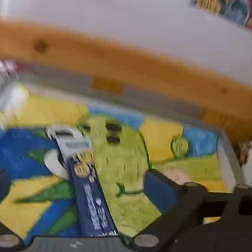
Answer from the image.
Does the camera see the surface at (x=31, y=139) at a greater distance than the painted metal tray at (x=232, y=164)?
no
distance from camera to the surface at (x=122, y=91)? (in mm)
350 mm
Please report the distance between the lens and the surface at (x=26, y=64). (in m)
0.317 m
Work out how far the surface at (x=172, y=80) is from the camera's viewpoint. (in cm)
34.1 cm
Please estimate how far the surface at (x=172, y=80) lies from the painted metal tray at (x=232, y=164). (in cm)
15.8 cm
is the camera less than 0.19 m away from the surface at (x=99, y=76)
no
